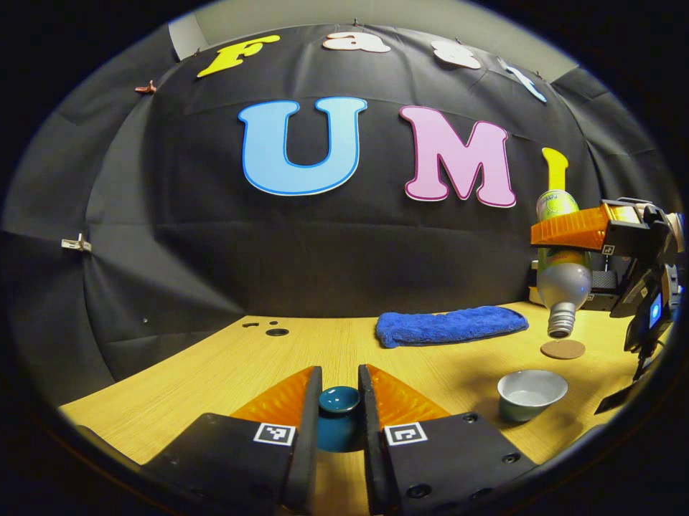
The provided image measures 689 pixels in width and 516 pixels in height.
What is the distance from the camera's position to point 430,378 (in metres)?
0.28

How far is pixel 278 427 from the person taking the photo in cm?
6.0

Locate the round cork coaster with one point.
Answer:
[563, 349]

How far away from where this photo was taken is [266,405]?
0.273 feet

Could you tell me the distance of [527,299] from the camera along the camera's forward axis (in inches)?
25.51

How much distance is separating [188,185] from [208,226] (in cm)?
14.8

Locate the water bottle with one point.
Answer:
[563, 276]

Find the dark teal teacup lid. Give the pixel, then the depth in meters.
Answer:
[340, 400], 0.104 meters

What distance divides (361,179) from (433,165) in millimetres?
204

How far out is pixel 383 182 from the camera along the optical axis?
538 millimetres

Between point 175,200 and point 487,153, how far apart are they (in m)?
0.91

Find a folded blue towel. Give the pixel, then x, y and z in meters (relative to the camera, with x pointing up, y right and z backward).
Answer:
(451, 326), at (-0.171, 0.239, -0.449)

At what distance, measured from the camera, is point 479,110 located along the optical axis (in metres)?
0.49

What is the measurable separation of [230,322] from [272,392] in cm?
59.6

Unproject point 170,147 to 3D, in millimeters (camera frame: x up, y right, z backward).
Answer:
(377, -509, -455)

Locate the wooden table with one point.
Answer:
(225,373)

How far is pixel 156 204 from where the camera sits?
1.557ft

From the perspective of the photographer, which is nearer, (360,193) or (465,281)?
(360,193)

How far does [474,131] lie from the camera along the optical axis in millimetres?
506

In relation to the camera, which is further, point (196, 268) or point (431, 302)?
point (431, 302)

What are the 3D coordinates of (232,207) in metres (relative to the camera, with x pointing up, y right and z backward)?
(0.147, -0.283, -0.519)
